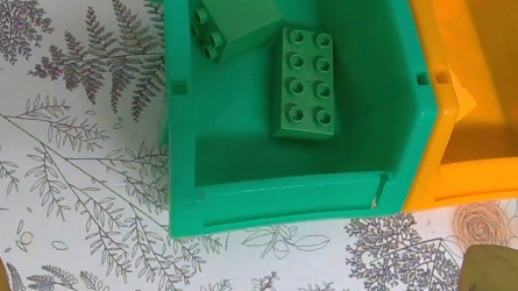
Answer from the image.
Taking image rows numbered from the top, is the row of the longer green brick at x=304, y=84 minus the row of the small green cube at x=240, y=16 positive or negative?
positive
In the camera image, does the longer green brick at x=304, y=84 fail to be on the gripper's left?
yes
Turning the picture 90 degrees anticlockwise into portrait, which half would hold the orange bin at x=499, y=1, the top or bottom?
top
